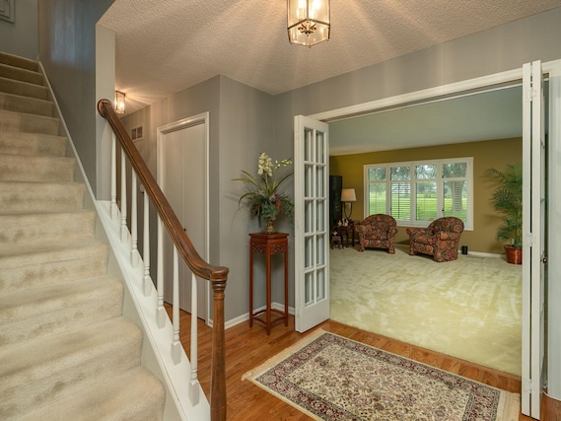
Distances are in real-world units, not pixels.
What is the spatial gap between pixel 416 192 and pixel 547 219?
584cm

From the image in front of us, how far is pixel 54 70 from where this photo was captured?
274 centimetres

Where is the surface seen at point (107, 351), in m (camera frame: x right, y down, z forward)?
(-0.82, 0.67, 1.44)

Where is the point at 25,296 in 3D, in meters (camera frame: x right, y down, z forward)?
(-1.27, 0.43, 1.51)

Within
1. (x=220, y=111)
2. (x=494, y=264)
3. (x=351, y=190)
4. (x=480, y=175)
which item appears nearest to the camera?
(x=220, y=111)

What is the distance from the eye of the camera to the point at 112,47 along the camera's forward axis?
7.06ft

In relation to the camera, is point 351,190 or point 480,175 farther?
point 351,190

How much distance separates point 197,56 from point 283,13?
3.06 feet

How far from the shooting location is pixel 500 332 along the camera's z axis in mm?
2787

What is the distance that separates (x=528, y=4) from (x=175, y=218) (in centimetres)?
246

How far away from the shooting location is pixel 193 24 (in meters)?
2.08

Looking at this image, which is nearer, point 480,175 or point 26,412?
point 26,412

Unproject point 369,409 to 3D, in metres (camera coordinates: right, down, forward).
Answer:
(0.53, 1.20, 1.80)

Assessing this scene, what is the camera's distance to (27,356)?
132 centimetres

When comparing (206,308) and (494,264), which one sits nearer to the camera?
(206,308)

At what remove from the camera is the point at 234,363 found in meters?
2.33

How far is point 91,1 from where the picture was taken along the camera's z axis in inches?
83.5

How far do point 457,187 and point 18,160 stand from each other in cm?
758

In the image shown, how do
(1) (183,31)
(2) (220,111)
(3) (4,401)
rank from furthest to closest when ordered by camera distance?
(2) (220,111), (1) (183,31), (3) (4,401)

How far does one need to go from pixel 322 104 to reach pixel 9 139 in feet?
8.36

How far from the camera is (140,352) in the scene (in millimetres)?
1563

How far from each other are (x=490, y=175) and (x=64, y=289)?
754cm

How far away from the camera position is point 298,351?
2501 millimetres
